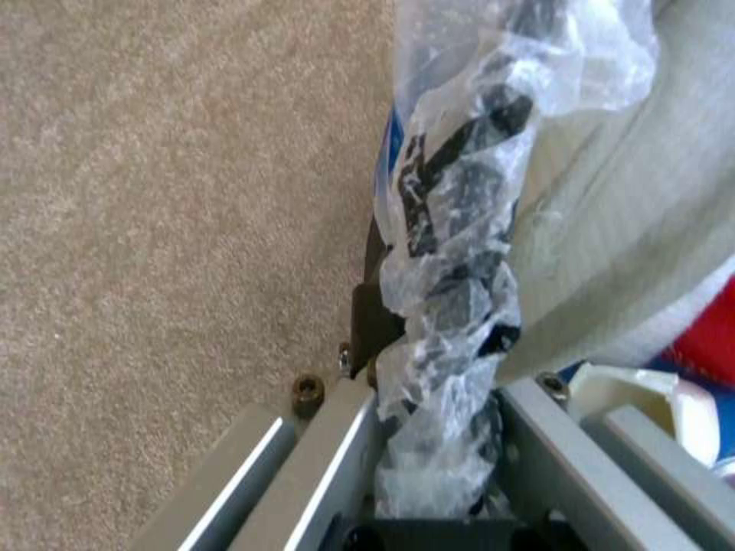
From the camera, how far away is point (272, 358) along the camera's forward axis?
1.169 ft

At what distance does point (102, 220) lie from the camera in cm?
35.3

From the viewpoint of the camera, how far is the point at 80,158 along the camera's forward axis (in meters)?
0.357

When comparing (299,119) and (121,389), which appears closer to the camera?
(121,389)

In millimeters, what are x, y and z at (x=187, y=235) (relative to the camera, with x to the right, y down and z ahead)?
(-173, -33, 361)

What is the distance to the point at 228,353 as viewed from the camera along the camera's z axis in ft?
1.155

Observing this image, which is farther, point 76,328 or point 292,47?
point 292,47

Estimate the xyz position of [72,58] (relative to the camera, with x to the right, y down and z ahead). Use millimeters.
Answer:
(-295, -168, 368)

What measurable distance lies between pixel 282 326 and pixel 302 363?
0.033 meters

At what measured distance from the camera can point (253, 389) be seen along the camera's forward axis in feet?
1.151

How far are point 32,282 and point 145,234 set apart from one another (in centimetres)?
10.3

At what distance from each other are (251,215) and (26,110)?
230 millimetres

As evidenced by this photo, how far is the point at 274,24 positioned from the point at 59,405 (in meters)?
0.349

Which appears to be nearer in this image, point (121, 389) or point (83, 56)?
point (121, 389)

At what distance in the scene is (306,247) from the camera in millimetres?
373

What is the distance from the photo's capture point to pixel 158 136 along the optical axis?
36.9 cm

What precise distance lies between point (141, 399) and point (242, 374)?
0.092 metres

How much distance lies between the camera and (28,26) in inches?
14.42

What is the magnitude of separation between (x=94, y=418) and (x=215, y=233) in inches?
6.47

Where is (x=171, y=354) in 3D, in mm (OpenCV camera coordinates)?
(-181, 52, 346)

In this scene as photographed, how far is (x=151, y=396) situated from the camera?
33.9 centimetres
